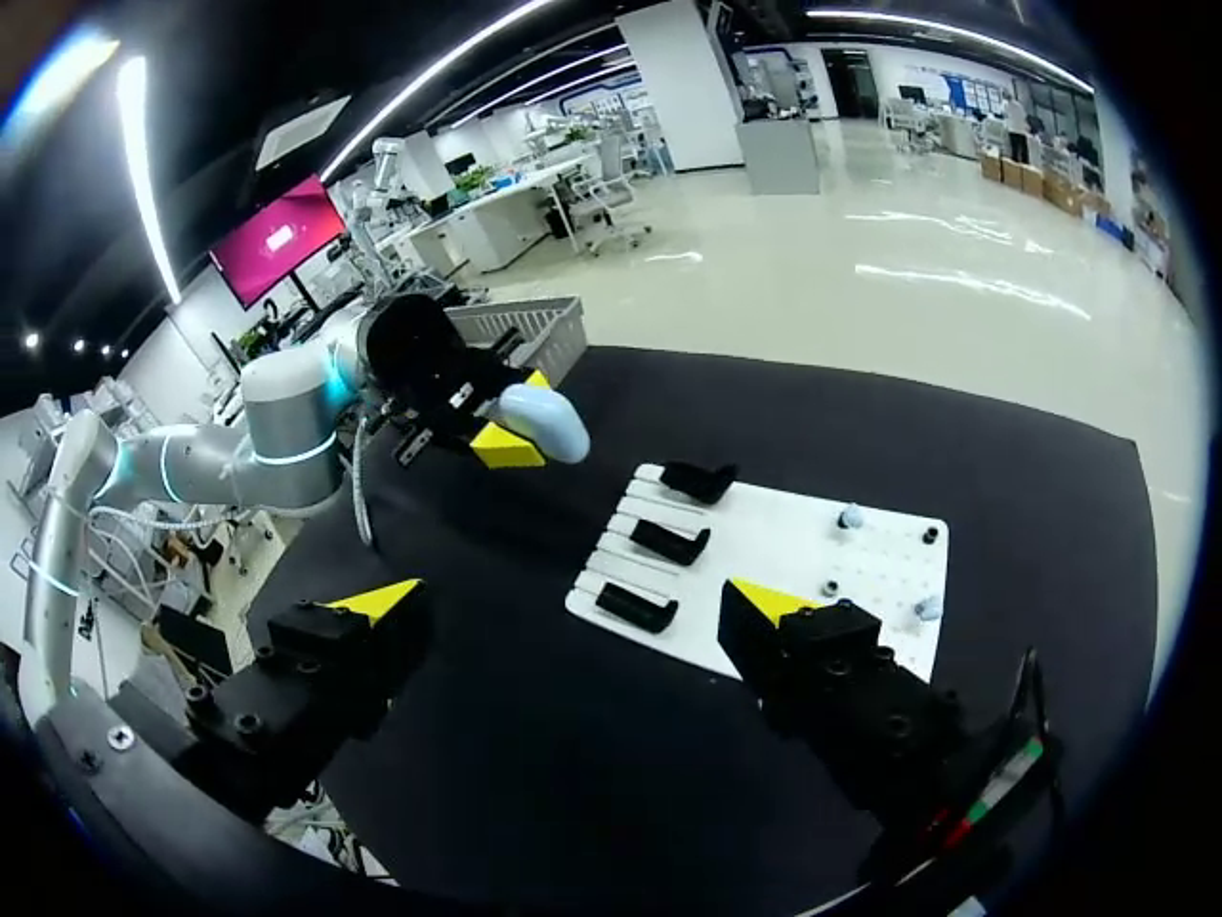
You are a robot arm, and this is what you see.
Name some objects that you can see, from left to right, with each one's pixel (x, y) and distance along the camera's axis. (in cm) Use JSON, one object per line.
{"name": "green potted plant", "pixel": [472, 180], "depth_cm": 376.6}
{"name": "white desk", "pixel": [493, 230], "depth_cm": 359.9}
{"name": "gray plastic crate", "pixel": [552, 329], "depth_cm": 49.3}
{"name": "white office chair", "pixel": [610, 193], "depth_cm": 286.9}
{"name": "black plastic handle", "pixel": [613, 598], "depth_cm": 28.3}
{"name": "black plastic handle", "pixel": [648, 533], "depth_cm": 31.1}
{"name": "black plastic handle", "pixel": [705, 486], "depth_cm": 32.3}
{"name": "white pegboard", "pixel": [783, 541], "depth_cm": 28.8}

